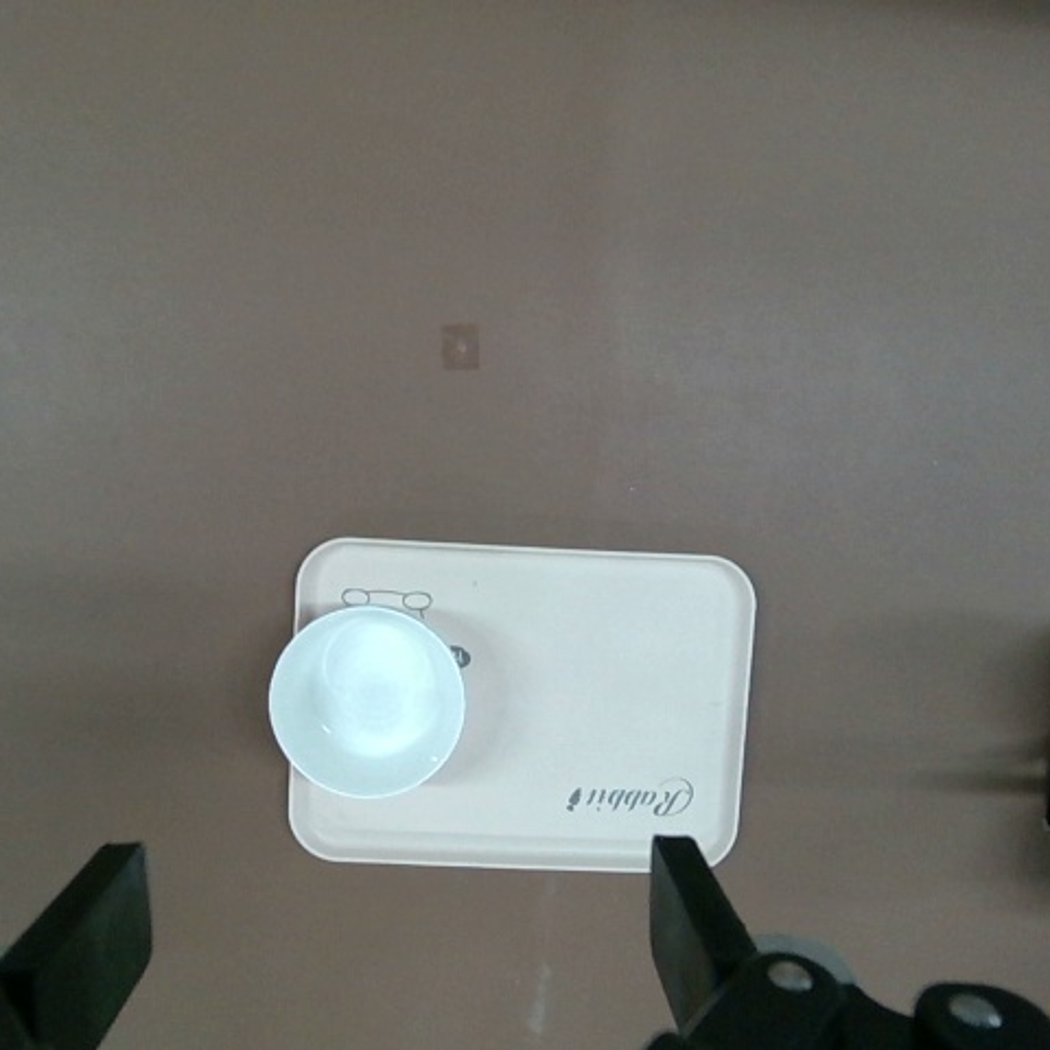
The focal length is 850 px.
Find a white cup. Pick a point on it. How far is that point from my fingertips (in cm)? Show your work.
Where the fingertips would meet: pixel (404, 855), depth ≈ 16.4 cm
White cup: pixel (366, 683), depth ≈ 55.4 cm
Forward = object depth − fingertip depth = 55.4 − 16.4 = 39.0 cm
Right of the fingertips ≈ -4.9 cm
Down from the fingertips ≈ 3.5 cm
Total distance = √(forward² + right² + down²) = √(39.0² + (-4.9)² + 3.5²) = 39.5 cm
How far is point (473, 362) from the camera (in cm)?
55.7
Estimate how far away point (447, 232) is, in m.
0.550
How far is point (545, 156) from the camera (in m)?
0.548
